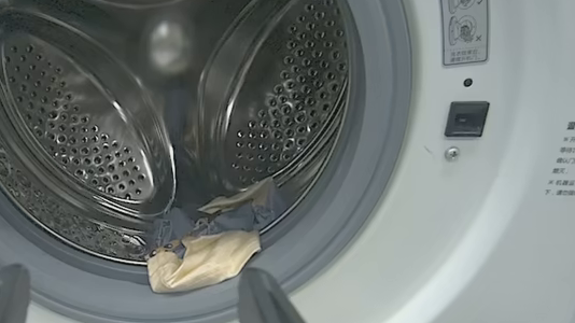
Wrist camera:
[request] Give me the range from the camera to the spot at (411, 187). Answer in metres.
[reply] Somewhere near 0.395 m.
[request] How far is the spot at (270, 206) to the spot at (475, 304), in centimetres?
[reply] Approximately 16.3 cm.
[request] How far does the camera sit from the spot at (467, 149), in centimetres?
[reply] I'd estimate 39.0 cm.
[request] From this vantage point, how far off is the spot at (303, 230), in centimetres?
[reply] Depth: 40.6 cm.
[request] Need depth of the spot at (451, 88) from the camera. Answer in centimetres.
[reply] About 37.7 cm from the camera.
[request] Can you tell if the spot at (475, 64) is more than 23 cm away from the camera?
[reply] yes
